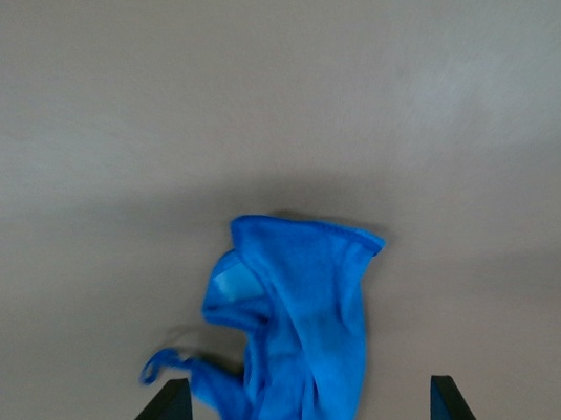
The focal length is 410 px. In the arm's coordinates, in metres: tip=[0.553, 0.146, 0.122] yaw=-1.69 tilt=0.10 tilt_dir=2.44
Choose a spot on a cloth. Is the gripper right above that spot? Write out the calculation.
Cloth: at (287, 285)
Going straight down, the gripper lands at: (328, 297)
Error right in the image ≈ -0.025 m
Error up in the image ≈ 0.010 m
Image right, in the arm's axes = (cos(yaw), sin(yaw)) = (cos(-1.69), sin(-1.69)) = (-0.119, -0.993)
Image up, in the arm's axes = (-sin(yaw), cos(yaw)) = (0.993, -0.119)
Move = error right × image right + error up × image up = -0.025 × (-0.119, -0.993) + 0.010 × (0.993, -0.119) = (0.013, 0.024) m
New position = tip + move = (0.553, 0.146) + (0.013, 0.024) = (0.566, 0.170) m
Distance to move = √(0.013² + 0.024²) = 0.027 m
Lined up (within 0.02 m)? 0.027 ≥ 0.02, so no
